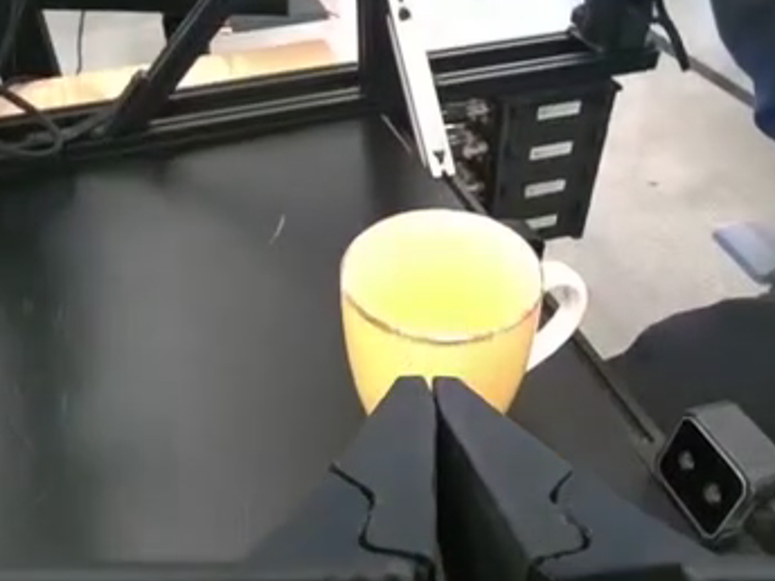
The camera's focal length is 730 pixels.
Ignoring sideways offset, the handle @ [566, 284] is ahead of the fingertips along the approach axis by 23 cm.
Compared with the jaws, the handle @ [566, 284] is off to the right.
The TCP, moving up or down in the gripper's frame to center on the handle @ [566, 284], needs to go 6 cm down.
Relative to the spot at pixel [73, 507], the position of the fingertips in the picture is higher.
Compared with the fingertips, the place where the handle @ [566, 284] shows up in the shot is higher.
